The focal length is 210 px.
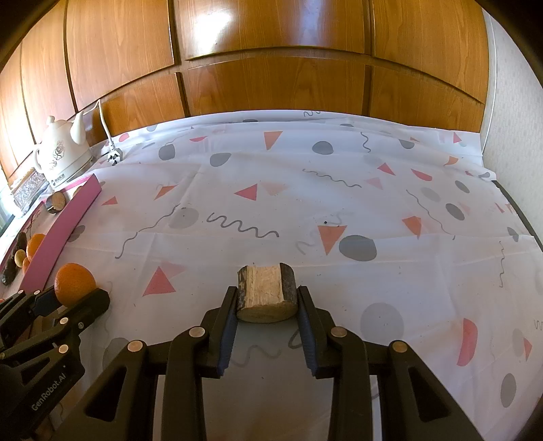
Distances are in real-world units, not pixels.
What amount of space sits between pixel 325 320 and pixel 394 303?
0.203 feet

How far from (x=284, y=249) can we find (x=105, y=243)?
0.578ft

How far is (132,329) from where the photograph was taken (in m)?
0.106

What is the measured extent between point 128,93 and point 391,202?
0.576 meters

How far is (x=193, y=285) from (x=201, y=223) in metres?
0.065

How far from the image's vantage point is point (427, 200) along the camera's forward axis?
189 mm

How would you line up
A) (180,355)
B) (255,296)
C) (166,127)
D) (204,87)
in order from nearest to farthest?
1. (180,355)
2. (255,296)
3. (204,87)
4. (166,127)

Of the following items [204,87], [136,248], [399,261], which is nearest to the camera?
[399,261]

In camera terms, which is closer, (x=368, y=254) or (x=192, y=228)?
(x=368, y=254)

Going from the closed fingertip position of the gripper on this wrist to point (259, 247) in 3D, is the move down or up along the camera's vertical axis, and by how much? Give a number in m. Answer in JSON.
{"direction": "up", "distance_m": 0.028}

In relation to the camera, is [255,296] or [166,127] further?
[166,127]

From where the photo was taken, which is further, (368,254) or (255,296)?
(368,254)

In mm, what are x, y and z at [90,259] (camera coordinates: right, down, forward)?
(-172, 23, 148)

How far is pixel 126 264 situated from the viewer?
145 mm

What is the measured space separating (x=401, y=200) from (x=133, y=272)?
0.264m

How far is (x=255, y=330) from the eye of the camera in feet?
0.360

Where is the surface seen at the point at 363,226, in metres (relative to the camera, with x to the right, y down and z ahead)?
(0.082, -0.008, 0.165)

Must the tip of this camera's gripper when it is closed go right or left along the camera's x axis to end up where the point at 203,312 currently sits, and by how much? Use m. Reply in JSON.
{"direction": "left", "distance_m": 0.041}

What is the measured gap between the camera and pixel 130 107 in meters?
0.358

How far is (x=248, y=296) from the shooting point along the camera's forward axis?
0.328 feet

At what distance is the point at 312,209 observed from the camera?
0.603ft

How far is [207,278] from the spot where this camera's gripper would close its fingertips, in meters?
0.043

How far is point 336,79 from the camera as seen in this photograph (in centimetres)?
31.2

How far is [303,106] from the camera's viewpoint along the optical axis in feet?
1.191

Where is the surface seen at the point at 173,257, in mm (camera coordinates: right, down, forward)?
(-73, 17, 151)

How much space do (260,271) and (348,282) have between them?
2.43 inches

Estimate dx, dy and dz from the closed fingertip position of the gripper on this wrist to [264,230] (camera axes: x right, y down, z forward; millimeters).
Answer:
(-3, -41, 39)
